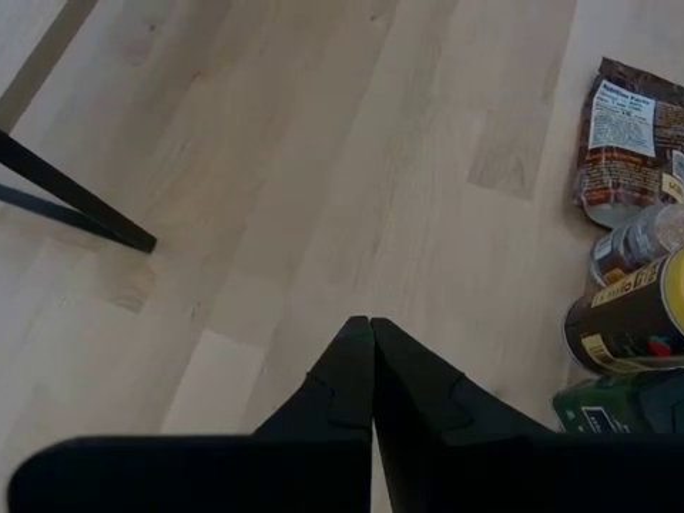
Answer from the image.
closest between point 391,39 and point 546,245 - point 546,245
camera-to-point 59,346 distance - 28.4 centimetres
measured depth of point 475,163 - 31.6 centimetres
